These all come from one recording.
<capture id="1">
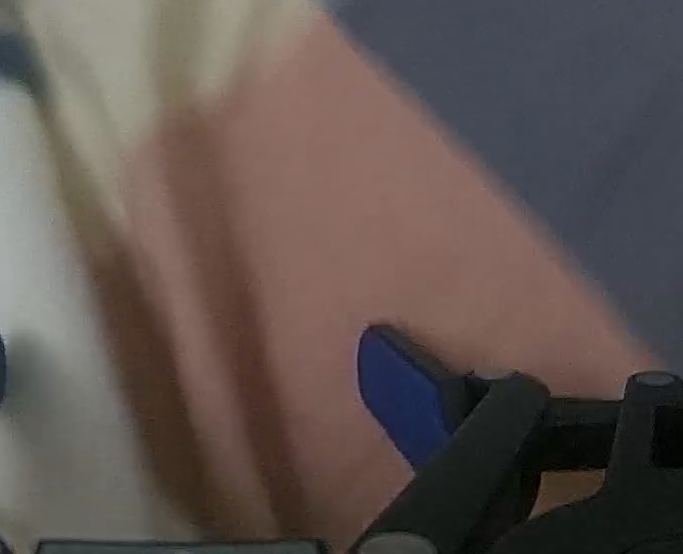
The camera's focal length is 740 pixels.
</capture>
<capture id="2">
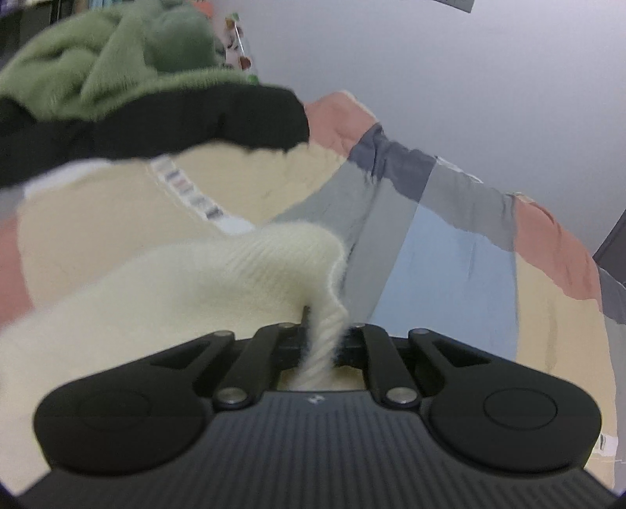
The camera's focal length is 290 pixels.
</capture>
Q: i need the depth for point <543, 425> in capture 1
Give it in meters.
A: 0.092 meters.
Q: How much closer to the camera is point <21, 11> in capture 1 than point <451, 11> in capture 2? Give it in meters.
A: 0.627 meters.
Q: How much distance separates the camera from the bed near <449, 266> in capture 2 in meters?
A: 0.299 meters.
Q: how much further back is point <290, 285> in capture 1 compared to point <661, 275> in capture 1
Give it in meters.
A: 0.028 meters.
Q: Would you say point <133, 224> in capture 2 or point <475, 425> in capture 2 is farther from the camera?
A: Point <133, 224> in capture 2.
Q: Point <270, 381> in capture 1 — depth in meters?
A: 0.173 meters.
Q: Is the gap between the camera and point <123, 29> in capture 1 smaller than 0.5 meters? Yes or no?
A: Yes.
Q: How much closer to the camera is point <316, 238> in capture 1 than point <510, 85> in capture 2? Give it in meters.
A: 0.748 meters.
